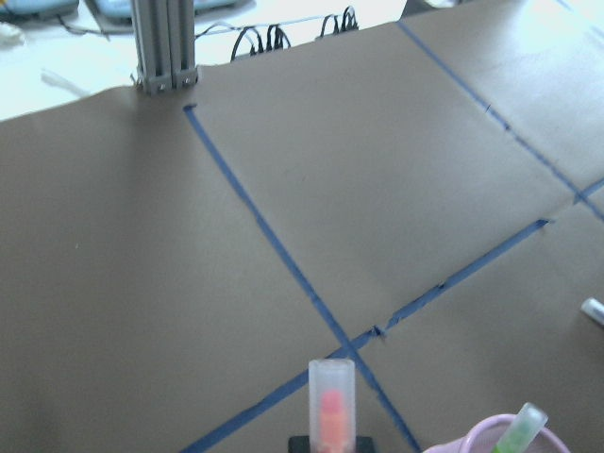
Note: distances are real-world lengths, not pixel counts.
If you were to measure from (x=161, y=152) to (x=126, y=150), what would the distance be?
4.3cm

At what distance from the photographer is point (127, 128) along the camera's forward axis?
584 mm

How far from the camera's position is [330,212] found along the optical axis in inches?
23.21

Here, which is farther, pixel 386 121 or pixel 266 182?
pixel 386 121

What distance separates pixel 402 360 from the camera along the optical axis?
18.39 inches

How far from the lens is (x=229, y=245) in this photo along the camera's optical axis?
0.524 meters

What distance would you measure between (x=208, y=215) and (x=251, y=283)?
11.1cm

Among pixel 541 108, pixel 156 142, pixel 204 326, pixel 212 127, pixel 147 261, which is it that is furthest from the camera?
pixel 541 108

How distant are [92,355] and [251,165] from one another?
1.024 feet

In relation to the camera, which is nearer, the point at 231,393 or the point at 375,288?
the point at 231,393

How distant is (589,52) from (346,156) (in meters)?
0.623

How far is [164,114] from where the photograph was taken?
611 mm

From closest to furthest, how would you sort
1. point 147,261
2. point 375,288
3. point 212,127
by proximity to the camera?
point 147,261 → point 375,288 → point 212,127

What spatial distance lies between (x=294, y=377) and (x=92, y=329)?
202mm

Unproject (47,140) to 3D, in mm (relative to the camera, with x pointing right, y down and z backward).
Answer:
(-325, -113, -558)

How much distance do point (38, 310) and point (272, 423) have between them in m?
0.253

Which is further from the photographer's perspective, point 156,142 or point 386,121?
point 386,121

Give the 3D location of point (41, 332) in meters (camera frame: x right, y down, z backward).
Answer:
(-0.248, 0.098, -0.415)

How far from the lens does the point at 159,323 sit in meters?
0.444

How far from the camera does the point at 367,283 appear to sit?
20.66 inches

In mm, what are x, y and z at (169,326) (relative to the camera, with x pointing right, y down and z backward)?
(-135, 98, -444)

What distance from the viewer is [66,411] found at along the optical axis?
14.78 inches

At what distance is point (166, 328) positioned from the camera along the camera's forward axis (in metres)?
0.442
